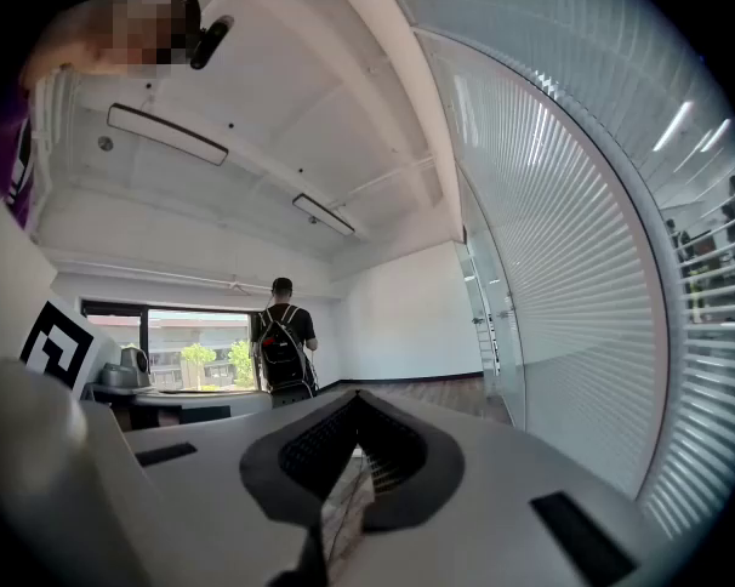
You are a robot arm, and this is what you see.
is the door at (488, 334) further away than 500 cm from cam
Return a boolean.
False

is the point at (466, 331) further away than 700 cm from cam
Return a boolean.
False

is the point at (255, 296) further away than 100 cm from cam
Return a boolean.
True

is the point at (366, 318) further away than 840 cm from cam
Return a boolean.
False

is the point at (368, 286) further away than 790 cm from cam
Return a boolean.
False

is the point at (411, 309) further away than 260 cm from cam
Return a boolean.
True

